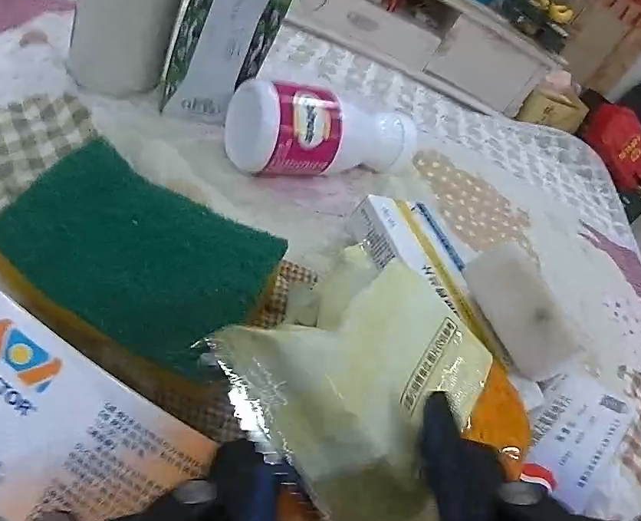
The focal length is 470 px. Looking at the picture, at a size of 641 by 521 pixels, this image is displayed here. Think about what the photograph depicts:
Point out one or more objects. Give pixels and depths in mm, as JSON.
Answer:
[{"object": "pink-labelled bottle", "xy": [309, 130], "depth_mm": 230}, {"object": "green sponge", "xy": [133, 245], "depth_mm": 152}, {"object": "carton", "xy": [240, 14], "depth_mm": 216}]

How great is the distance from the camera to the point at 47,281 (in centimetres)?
13.3

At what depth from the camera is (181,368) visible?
0.135m

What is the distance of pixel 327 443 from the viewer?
0.096 meters

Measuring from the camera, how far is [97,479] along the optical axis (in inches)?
4.20

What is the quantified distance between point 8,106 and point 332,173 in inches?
7.40

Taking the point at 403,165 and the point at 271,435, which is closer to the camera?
the point at 271,435

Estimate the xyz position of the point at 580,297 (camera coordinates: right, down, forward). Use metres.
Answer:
(0.196, 0.026, 0.317)

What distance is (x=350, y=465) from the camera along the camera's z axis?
96 millimetres

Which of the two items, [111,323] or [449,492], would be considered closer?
[449,492]

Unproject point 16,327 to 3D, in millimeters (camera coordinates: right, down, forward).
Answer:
(-94, 19, 123)

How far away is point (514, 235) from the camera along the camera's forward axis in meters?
0.328

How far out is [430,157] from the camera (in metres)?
0.340

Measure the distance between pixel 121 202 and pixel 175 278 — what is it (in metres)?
0.040

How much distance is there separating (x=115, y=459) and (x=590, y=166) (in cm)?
58.2

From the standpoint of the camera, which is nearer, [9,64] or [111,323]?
[111,323]

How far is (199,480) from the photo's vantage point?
80 millimetres

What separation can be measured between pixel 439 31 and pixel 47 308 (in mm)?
1706
